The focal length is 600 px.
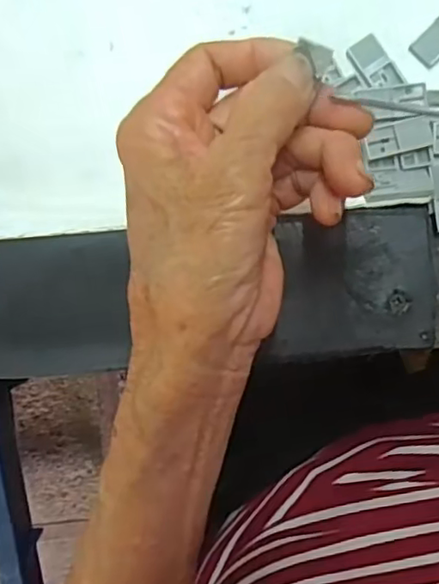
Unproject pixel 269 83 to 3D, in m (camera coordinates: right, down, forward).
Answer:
(0.016, -0.066, 0.187)

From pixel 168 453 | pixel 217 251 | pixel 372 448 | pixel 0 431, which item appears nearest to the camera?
pixel 217 251

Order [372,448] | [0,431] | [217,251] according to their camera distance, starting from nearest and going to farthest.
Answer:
[217,251] < [372,448] < [0,431]

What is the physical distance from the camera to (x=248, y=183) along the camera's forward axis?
174 millimetres

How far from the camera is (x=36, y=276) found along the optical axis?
0.245 metres

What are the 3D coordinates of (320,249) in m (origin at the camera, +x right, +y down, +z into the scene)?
(0.041, -0.017, 0.242)

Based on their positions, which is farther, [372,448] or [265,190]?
[372,448]

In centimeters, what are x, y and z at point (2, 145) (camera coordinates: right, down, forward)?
(-9.2, -6.2, 25.4)

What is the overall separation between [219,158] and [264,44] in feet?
0.202

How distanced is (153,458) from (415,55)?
18.9 centimetres

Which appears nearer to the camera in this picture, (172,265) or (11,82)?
(172,265)

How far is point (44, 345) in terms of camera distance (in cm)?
24.1

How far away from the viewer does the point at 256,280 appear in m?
0.184

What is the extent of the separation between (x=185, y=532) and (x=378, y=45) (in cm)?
20.4

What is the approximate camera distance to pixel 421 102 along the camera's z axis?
9.47 inches

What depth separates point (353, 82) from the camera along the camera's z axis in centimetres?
24.6

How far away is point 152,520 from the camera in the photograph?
204 mm

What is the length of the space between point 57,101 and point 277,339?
136mm

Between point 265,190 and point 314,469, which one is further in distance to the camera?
point 314,469

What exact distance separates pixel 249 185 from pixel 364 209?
8.4cm

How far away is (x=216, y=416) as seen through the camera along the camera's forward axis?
202 mm

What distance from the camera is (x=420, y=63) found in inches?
9.57

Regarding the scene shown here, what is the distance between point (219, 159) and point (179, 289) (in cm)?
3.9
